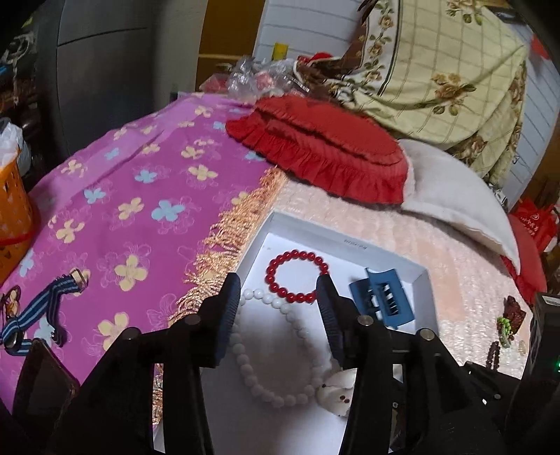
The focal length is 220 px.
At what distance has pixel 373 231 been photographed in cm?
28.8

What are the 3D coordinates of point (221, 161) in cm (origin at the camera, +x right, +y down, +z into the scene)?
(-9.1, -11.2, 33.8)

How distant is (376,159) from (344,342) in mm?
321

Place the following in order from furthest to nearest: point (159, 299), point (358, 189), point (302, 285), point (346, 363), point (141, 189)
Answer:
point (358, 189)
point (141, 189)
point (302, 285)
point (159, 299)
point (346, 363)

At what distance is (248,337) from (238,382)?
4.0cm

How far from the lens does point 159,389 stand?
11.0cm

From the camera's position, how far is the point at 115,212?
221mm

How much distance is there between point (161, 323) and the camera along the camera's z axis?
155 mm

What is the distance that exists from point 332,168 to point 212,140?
233 mm

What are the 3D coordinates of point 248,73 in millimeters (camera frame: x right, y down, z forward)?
(-88, -486, 542)

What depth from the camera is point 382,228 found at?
298 mm

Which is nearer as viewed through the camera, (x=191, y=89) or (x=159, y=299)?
(x=159, y=299)

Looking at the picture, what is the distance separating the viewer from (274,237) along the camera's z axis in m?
0.24

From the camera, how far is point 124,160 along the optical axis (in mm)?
290

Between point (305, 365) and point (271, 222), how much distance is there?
0.490 feet

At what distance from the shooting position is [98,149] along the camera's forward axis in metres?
0.30

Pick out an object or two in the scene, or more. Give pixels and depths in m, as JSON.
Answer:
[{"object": "magenta flowered cloth", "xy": [140, 196], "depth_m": 0.249}]

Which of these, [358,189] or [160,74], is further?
[160,74]
